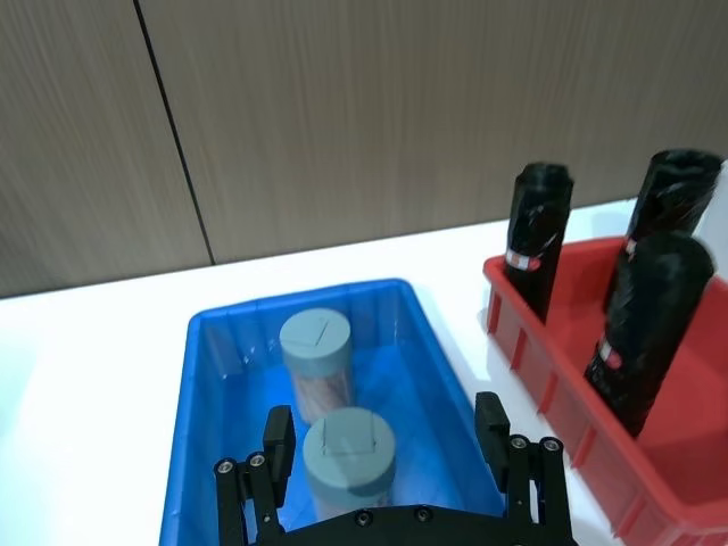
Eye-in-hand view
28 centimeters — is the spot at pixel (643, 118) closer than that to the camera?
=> No
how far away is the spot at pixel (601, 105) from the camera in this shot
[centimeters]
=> Roughly 54 centimeters
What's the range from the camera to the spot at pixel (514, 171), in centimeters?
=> Roughly 56 centimeters
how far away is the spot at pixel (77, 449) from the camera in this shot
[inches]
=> Roughly 13 inches
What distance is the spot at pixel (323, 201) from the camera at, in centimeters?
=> Roughly 53 centimeters
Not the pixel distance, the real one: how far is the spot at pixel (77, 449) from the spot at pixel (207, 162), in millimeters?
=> Roughly 287 millimeters
